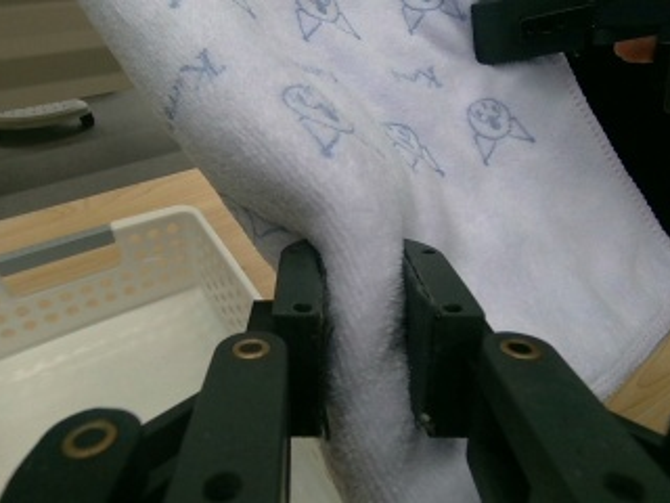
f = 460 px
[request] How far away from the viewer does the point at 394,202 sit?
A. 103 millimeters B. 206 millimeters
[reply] A
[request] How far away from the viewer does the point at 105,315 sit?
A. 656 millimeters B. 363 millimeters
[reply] B
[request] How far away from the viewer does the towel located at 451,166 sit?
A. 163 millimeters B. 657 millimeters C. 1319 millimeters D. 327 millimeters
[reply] A
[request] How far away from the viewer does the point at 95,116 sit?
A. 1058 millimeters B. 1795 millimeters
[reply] B
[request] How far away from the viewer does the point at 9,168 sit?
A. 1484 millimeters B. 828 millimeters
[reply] A
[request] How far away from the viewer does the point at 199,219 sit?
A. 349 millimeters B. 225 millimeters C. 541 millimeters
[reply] A
